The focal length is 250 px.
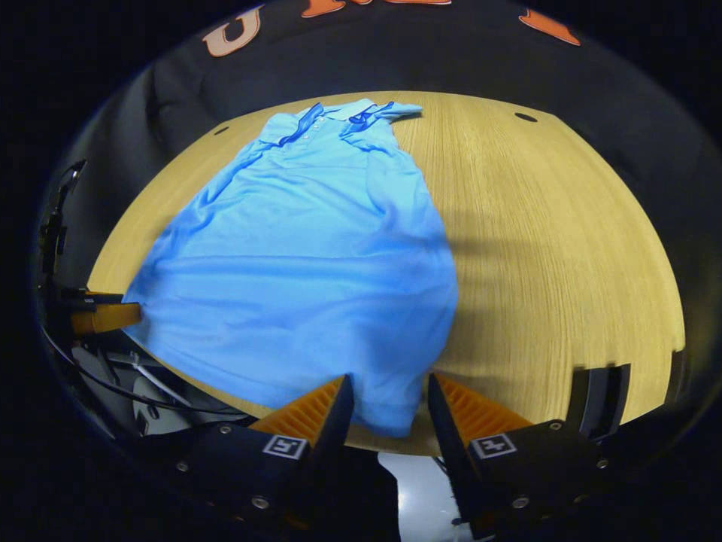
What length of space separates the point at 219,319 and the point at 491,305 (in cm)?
20.4

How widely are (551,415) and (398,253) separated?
176mm

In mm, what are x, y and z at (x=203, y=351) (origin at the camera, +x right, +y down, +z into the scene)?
(-128, 70, 152)

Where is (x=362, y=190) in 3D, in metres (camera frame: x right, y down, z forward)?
(0.000, -0.087, 0.217)

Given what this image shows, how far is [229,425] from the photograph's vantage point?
0.067m

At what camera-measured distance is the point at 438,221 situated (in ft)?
0.595

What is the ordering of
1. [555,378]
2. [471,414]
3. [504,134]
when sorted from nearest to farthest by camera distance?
[471,414] → [555,378] → [504,134]

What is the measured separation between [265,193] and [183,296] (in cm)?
14.8

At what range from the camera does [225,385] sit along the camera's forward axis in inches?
5.49

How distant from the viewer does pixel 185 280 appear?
19.2cm

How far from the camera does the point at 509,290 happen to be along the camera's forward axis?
0.148m

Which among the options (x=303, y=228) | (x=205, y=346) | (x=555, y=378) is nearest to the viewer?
(x=555, y=378)

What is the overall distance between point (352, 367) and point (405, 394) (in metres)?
0.036

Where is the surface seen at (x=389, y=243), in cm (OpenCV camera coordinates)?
(2.0, -2.3, 17.5)

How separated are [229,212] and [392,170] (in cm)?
18.2

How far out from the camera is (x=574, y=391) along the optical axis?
97 mm

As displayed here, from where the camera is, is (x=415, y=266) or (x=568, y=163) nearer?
(x=415, y=266)

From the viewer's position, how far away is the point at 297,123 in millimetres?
346

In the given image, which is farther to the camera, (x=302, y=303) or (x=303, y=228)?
(x=303, y=228)

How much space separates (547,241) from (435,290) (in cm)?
12.2

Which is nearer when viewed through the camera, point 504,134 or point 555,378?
point 555,378

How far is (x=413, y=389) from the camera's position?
12.1cm

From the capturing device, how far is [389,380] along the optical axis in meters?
0.125
